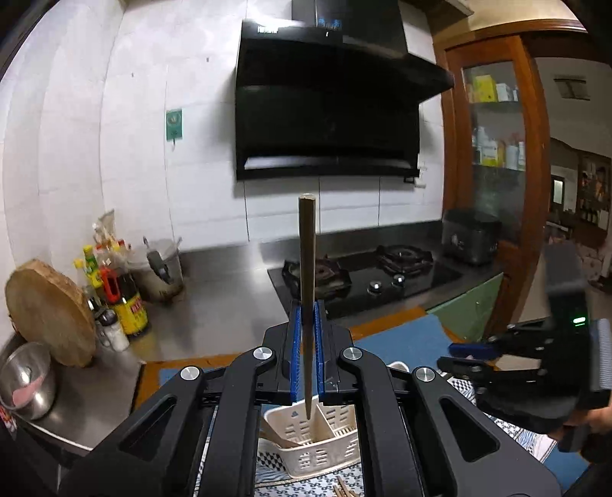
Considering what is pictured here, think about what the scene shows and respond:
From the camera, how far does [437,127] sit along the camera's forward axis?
1.147 metres

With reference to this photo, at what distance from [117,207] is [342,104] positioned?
3.472 feet

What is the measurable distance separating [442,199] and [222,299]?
4.465ft

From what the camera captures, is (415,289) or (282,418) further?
(415,289)

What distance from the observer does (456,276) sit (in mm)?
863

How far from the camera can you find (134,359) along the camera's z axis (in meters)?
0.443

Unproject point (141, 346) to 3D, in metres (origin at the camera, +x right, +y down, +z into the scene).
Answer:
(-0.473, 0.279, 0.500)

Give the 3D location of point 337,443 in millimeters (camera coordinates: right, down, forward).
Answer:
(32, 219, 194)

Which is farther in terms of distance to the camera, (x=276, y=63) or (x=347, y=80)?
(x=347, y=80)

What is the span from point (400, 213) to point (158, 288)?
3.948 ft

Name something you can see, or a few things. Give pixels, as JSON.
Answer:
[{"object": "caddy", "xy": [314, 440]}, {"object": "single wooden chopstick", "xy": [307, 268]}]

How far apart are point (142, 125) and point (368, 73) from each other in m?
0.935

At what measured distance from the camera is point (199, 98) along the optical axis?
0.746 meters

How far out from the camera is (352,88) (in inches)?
32.77

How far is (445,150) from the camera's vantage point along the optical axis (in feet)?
3.944

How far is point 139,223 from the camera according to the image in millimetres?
812

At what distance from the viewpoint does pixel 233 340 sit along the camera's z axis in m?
0.573

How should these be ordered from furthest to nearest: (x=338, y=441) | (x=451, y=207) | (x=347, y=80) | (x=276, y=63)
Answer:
(x=451, y=207)
(x=347, y=80)
(x=276, y=63)
(x=338, y=441)
